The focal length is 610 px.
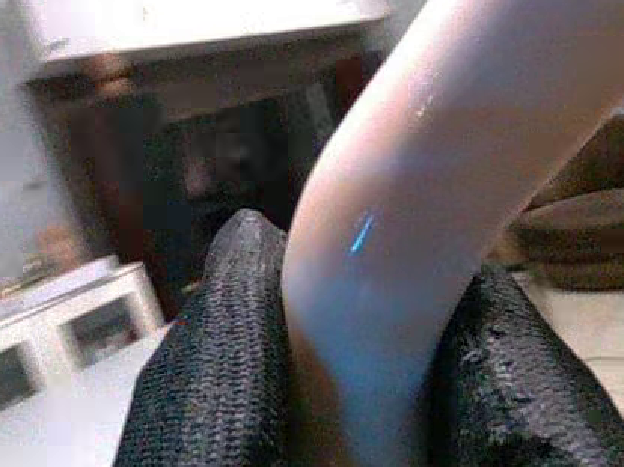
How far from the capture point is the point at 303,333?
69 millimetres

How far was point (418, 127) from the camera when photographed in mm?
63

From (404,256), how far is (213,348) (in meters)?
0.022

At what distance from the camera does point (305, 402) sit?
0.072 meters

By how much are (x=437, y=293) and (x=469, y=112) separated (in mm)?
19

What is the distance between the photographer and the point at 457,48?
2.45 inches

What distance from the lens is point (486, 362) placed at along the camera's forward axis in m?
0.063

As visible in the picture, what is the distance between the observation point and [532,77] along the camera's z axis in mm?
61

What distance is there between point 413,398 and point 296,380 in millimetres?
13

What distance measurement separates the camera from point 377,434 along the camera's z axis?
0.235ft

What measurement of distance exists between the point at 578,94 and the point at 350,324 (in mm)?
33

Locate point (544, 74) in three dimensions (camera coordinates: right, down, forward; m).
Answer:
(0.023, -0.016, 0.061)

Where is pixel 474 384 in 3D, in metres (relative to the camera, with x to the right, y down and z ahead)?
(0.016, 0.015, 0.062)

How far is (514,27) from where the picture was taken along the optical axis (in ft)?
0.199

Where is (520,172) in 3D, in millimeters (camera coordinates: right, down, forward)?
(21, -6, 64)

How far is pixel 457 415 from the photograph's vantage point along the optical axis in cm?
6.2
